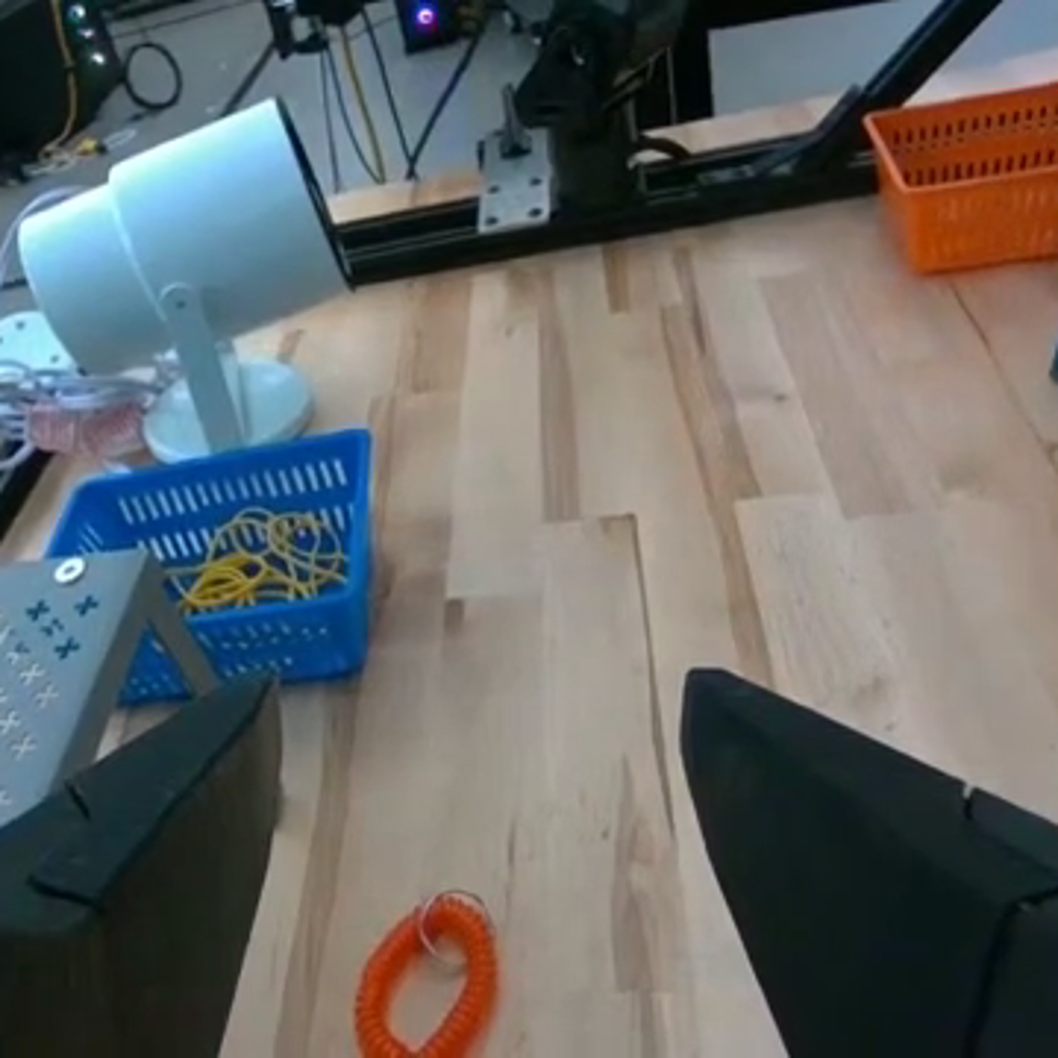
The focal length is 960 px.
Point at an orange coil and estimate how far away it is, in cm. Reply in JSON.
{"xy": [454, 921], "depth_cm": 31.2}
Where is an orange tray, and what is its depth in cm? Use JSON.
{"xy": [988, 201], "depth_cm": 49.2}
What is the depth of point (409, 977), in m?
0.308
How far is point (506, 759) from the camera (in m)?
0.362
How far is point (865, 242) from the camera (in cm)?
56.8
